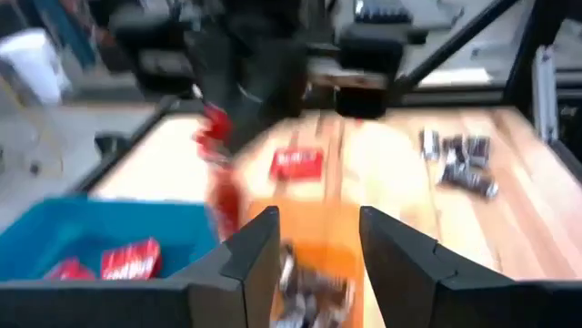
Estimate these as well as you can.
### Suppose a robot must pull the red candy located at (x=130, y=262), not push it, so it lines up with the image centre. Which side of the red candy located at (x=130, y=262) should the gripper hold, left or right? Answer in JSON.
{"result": "right"}

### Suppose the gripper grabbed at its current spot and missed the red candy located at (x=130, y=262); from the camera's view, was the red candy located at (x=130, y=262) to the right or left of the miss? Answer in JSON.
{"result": "left"}

